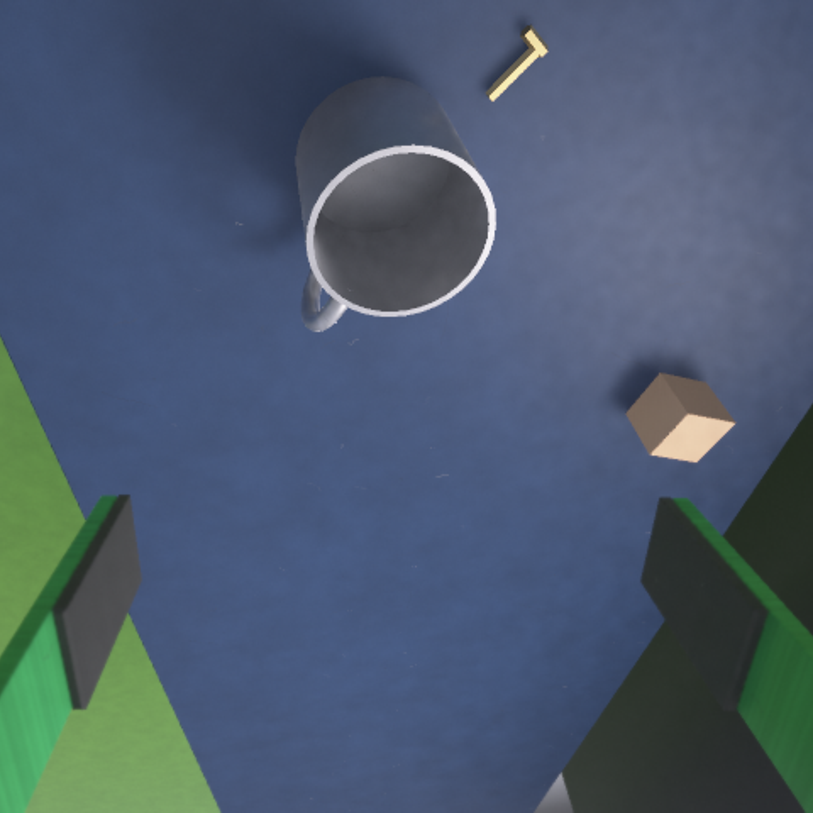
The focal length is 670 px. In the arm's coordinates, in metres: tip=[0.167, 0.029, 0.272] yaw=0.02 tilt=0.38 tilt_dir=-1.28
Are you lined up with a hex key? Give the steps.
Hex key: pixel (520, 63)
Where the gripper would land: (300, 60)
Offset right in the picture ≈ 0.105 m
Offset up in the picture ≈ -0.003 m
Picture right, in the arm's axes = (cos(yaw), sin(yaw)) = (cos(0.02), sin(0.02)) = (1.000, 0.020)
Picture up, in the arm's axes = (-sin(yaw), cos(yaw)) = (-0.020, 1.000)
Move = offset right × picture right + offset up × picture up = 0.105 × (1.000, 0.020) + (-0.003) × (-0.020, 1.000) = (0.105, -0.001) m
New position = tip + move = (0.167, 0.029) + (0.105, -0.001) = (0.272, 0.028) m
Distance to move = √(0.105² + (-0.001)²) = 0.105 m
Lined up (within 0.02 m)? 0.105 ≥ 0.02, so no
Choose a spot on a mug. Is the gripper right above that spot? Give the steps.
Mug: pixel (388, 205)
Where the gripper would land: (300, 60)
Offset right in the picture ≈ 0.046 m
Offset up in the picture ≈ -0.074 m
Picture right, in the arm's axes = (cos(yaw), sin(yaw)) = (cos(0.02), sin(0.02)) = (1.000, 0.020)
Picture up, in the arm's axes = (-sin(yaw), cos(yaw)) = (-0.020, 1.000)
Move = offset right × picture right + offset up × picture up = 0.046 × (1.000, 0.020) + (-0.074) × (-0.020, 1.000) = (0.047, -0.073) m
New position = tip + move = (0.167, 0.029) + (0.047, -0.073) = (0.214, -0.044) m
Distance to move = √(0.047² + (-0.073)²) = 0.087 m
Lined up (within 0.02 m)? 0.087 ≥ 0.02, so no
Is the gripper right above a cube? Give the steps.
Cube: pixel (680, 417)
Where the gripper would land: (300, 60)
Offset right in the picture ≈ 0.251 m
Offset up in the picture ≈ -0.224 m
Picture right, in the arm's axes = (cos(yaw), sin(yaw)) = (cos(0.02), sin(0.02)) = (1.000, 0.020)
Picture up, in the arm's axes = (-sin(yaw), cos(yaw)) = (-0.020, 1.000)
Move = offset right × picture right + offset up × picture up = 0.251 × (1.000, 0.020) + (-0.224) × (-0.020, 1.000) = (0.255, -0.219) m
New position = tip + move = (0.167, 0.029) + (0.255, -0.219) = (0.422, -0.190) m
Distance to move = √(0.255² + (-0.219)²) = 0.336 m
Lined up (within 0.02 m)? 0.336 ≥ 0.02, so no
